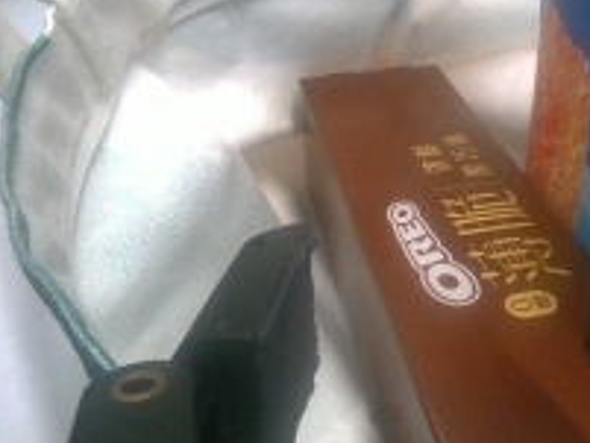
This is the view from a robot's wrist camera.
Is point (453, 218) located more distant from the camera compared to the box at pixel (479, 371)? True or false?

True

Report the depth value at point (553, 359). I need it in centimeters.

11.1 cm

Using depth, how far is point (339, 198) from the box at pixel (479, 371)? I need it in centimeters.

7.0 cm

